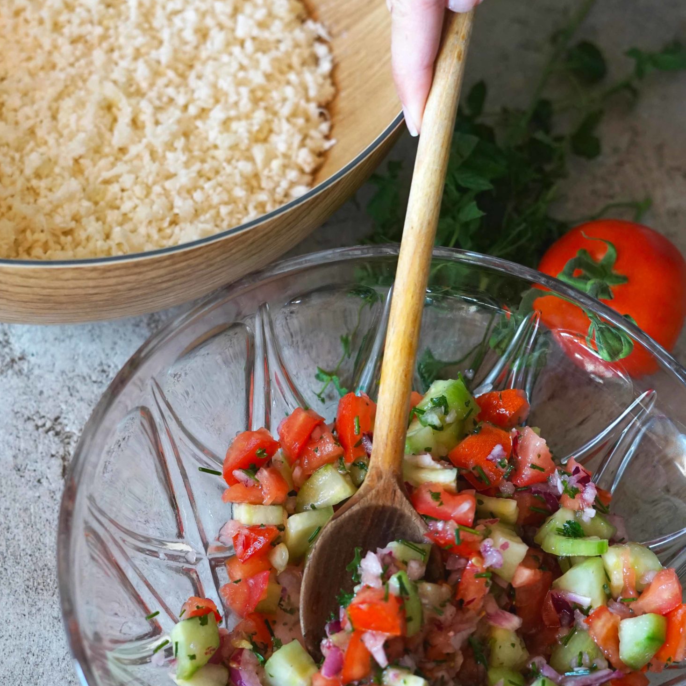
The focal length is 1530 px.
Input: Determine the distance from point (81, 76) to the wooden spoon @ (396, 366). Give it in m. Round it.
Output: 0.21
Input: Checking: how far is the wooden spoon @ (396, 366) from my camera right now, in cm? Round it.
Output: 57
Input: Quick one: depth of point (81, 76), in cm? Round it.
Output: 68
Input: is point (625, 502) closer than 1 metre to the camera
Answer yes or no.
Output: yes
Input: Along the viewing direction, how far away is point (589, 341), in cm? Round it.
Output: 61
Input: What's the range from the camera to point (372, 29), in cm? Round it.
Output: 70
